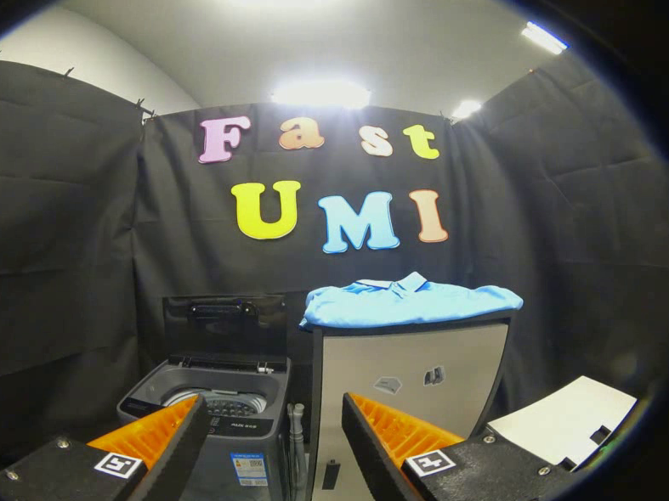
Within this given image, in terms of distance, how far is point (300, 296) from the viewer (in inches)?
45.82

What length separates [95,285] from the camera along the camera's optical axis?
29.44 inches

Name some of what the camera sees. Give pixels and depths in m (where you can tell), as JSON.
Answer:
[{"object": "white board", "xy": [567, 421]}, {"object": "pale cabinet", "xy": [410, 366], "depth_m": 0.412}, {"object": "grey top-loading washing machine", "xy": [227, 441], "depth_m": 0.360}, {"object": "blue collared shirt", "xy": [406, 301]}]

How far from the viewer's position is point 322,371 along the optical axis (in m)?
0.41

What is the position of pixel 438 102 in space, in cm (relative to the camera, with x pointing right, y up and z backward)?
(78.9, 120.7, -159.8)

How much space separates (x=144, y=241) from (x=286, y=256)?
0.64 meters

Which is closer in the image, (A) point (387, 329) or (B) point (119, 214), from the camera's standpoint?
(A) point (387, 329)

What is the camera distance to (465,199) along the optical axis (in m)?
1.36

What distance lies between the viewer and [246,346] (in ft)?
2.25

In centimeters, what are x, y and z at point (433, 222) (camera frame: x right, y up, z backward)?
(49.3, 16.9, -130.9)

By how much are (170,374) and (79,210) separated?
774 mm

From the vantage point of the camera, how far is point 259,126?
125.8cm

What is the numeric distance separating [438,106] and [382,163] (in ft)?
2.87

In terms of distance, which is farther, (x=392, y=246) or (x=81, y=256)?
(x=392, y=246)

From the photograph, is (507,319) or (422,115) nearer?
(507,319)

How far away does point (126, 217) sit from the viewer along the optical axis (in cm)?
95.7

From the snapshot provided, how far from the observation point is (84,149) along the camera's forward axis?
2.290ft

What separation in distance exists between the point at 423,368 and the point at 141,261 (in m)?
1.15
